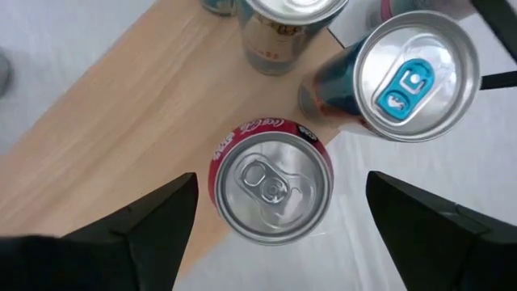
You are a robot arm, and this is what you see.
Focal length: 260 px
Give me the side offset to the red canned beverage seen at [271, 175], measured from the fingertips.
left: 0.4 cm
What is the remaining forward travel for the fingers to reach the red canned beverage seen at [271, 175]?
1.4 cm
